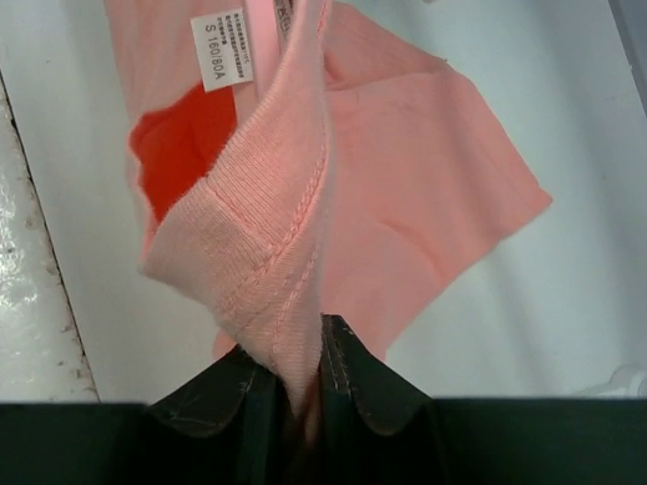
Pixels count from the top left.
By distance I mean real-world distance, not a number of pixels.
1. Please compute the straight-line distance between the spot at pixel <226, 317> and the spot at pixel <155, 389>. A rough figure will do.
39 centimeters.
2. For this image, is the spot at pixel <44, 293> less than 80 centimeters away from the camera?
Yes.
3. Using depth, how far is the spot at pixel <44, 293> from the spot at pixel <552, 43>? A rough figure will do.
62 centimeters.
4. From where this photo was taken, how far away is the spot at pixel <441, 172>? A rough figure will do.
54 centimeters.
